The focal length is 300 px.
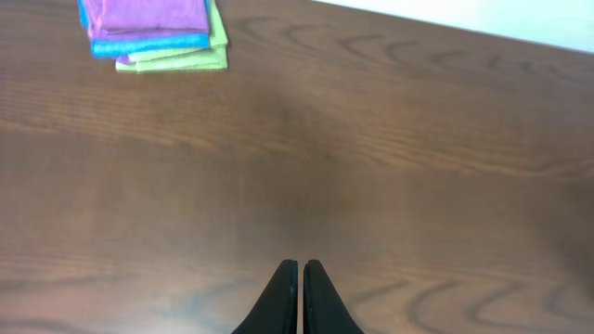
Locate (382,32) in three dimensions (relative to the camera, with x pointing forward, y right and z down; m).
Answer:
(0.613, 0.170, -0.278)

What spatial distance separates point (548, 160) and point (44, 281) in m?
0.817

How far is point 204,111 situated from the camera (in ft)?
1.537

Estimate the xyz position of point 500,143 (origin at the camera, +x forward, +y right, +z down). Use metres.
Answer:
(0.561, 0.378, -0.046)

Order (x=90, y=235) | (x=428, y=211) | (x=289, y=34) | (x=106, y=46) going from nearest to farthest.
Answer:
(x=90, y=235) → (x=106, y=46) → (x=428, y=211) → (x=289, y=34)

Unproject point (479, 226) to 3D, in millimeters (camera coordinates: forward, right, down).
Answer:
(485, 292, 96)

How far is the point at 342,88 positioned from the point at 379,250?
28.1 cm

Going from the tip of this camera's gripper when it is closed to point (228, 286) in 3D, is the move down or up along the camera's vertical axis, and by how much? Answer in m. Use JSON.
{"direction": "down", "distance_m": 0.117}

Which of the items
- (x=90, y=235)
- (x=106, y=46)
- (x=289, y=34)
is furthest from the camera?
(x=289, y=34)

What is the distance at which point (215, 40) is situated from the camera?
0.470 metres

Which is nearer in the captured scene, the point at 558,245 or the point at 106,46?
the point at 106,46

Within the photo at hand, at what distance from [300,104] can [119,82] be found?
0.930 ft

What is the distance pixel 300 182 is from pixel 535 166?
45.1 cm

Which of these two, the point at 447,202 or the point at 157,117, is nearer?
the point at 157,117

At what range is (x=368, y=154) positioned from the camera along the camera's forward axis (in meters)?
0.496

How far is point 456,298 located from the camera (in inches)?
17.08

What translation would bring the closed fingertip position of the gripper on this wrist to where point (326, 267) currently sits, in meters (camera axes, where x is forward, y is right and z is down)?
(0.320, 0.038, 0.104)

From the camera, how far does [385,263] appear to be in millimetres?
433

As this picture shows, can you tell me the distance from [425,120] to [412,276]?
0.277 metres

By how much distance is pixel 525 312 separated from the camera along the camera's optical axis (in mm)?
446

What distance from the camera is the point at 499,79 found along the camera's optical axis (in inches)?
24.68

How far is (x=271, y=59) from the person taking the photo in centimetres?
53.1

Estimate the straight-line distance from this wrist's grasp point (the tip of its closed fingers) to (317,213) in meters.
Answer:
0.349

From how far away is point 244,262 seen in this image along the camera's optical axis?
0.398 meters

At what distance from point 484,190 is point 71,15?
0.747 m

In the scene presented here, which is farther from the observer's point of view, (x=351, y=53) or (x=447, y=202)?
(x=351, y=53)

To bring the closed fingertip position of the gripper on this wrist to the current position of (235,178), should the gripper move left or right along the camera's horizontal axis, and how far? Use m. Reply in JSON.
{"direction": "left", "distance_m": 0.092}
